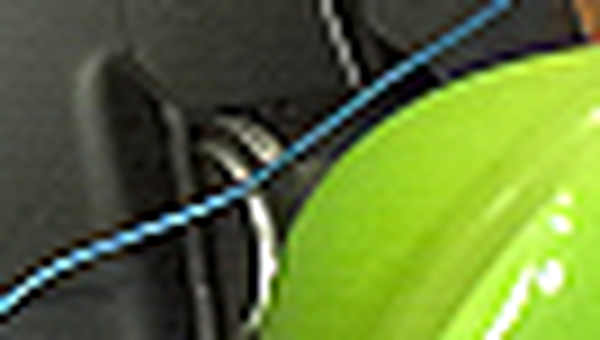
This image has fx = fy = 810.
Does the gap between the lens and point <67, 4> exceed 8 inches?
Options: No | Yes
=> Yes
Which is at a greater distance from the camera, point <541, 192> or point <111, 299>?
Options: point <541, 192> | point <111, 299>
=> point <111, 299>
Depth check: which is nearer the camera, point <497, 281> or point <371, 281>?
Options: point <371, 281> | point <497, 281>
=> point <371, 281>
